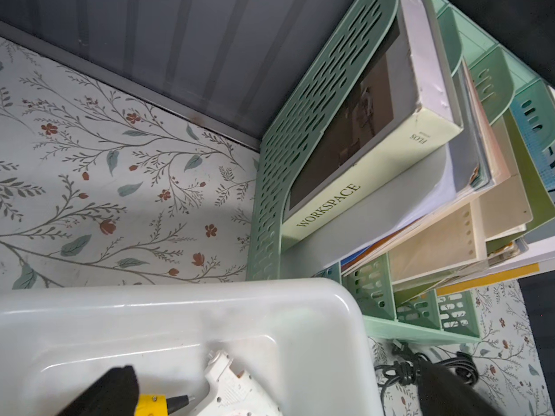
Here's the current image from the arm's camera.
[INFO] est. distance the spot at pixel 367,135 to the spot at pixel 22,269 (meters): 0.33
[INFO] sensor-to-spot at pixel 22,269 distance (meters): 0.28
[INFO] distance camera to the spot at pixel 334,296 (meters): 0.29
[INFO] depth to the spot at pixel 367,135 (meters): 0.23
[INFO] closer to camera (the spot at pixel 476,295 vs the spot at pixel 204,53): spot at pixel 204,53
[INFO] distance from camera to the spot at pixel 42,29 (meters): 0.39
